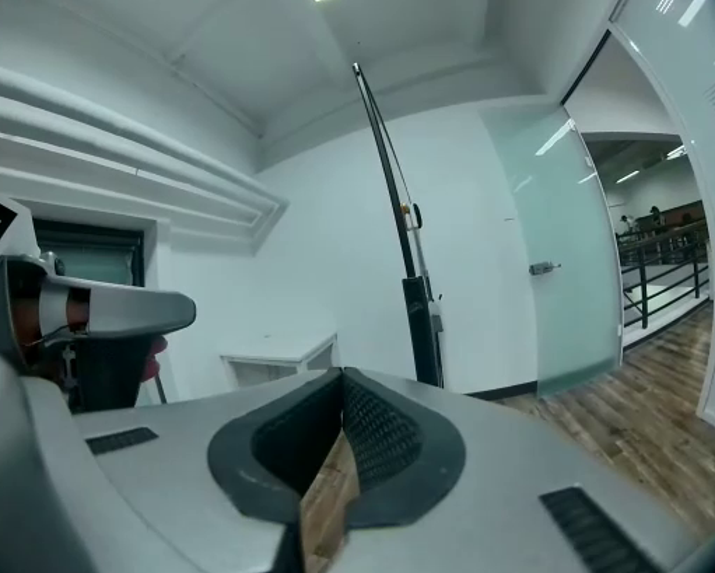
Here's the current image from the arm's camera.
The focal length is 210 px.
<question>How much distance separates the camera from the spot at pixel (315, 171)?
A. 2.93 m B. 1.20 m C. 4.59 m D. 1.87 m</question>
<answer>D.</answer>
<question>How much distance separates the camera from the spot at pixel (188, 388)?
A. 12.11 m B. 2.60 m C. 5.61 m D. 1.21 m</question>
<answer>D.</answer>
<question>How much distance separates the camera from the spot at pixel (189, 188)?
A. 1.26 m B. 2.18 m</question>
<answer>A.</answer>
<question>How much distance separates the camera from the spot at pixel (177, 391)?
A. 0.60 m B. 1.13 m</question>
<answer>B.</answer>
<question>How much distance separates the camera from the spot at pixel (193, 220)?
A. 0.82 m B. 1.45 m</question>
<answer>B.</answer>
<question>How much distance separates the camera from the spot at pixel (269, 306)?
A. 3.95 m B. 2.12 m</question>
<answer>B.</answer>
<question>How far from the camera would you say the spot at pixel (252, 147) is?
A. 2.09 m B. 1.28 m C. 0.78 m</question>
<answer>A.</answer>
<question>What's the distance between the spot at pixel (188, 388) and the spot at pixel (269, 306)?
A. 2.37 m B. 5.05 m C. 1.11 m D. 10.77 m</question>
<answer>C.</answer>
